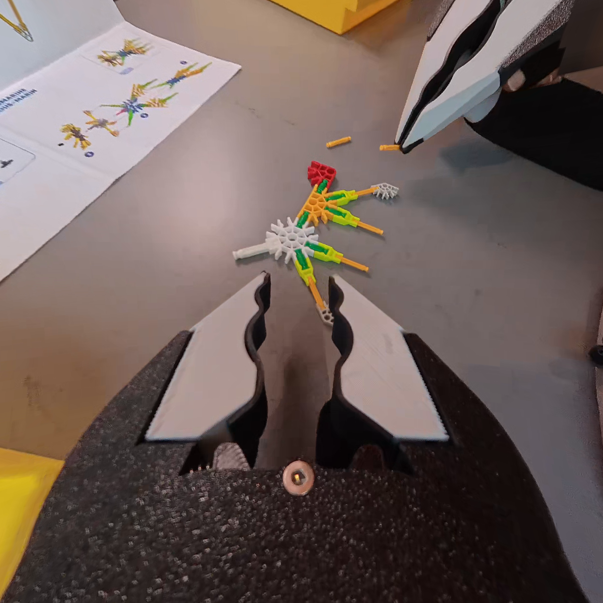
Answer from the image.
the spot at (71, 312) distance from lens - 0.17m
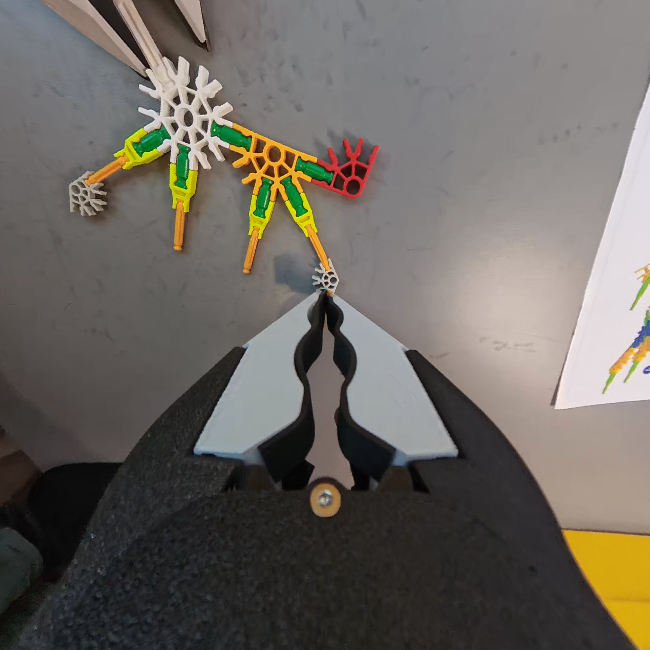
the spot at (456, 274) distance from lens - 0.15m
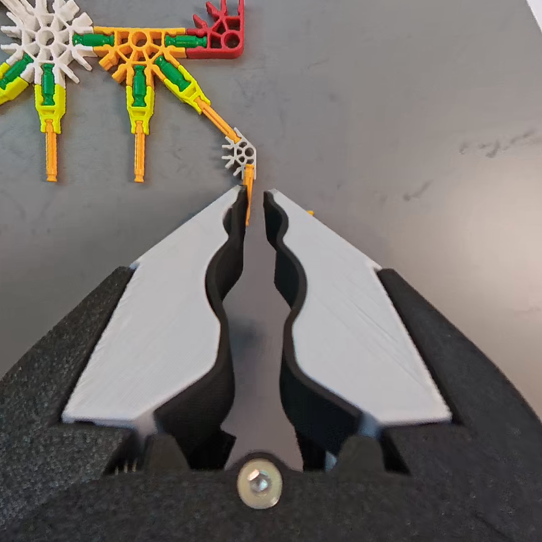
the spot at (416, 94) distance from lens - 0.16m
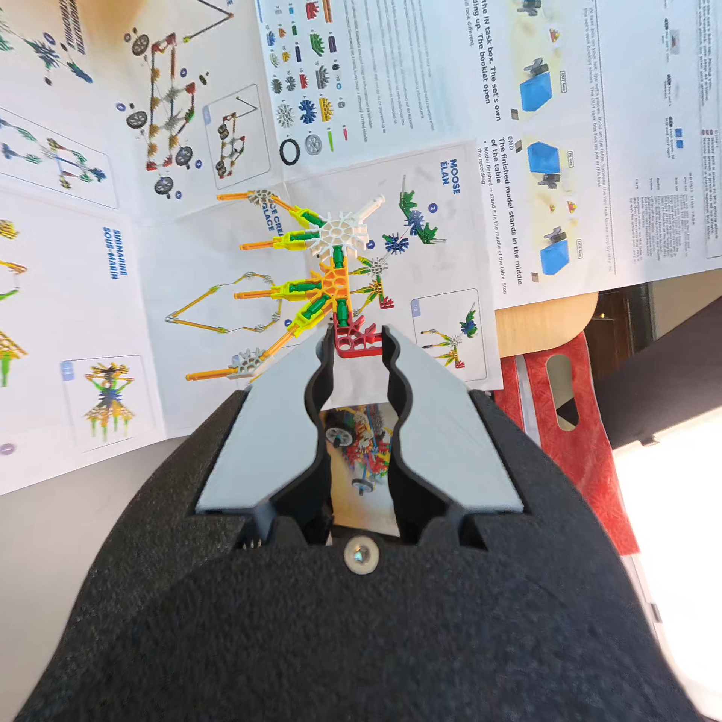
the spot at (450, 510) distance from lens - 0.06m
